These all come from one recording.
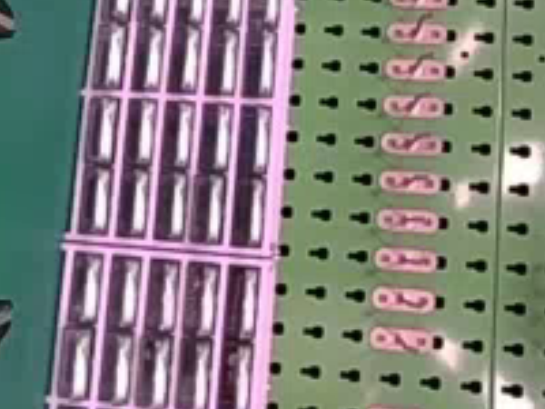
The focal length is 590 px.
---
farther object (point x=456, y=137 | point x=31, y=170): Point x=456, y=137.
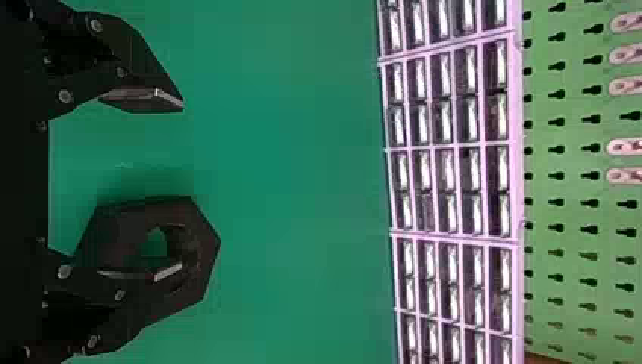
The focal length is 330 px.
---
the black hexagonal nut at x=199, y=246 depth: 0.26 m.
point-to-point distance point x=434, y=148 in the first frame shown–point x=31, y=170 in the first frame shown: 0.49 m.
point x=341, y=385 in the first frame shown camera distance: 0.75 m.
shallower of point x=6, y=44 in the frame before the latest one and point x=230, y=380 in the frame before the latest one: Point x=6, y=44 in the frame before the latest one.
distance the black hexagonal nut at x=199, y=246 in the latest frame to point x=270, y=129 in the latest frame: 0.18 m.
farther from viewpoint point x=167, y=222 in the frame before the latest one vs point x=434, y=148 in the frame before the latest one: Point x=434, y=148 in the frame before the latest one.
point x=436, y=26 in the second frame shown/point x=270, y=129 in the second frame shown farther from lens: Point x=436, y=26 in the second frame shown.
